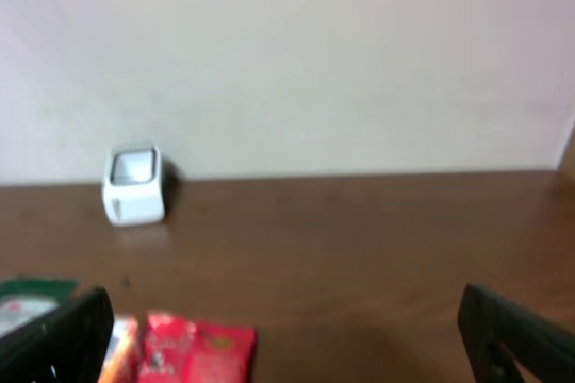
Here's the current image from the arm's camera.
Q1. Looking at the image, how far left or right of the fingertips is the red snack packet at (220, 352)? (in centimetres) Just the number. Use signs: + is right.
A1. -5.7

Q2. What's the along-axis gap between the gripper tips and the red snack packet at (220, 352)? (in centimetres) Just the number.
A2. 15.9

Q3. Teleop question: on the wrist feed, do I drive up or down to aim at the red snack packet at (220, 352)?
A3. down

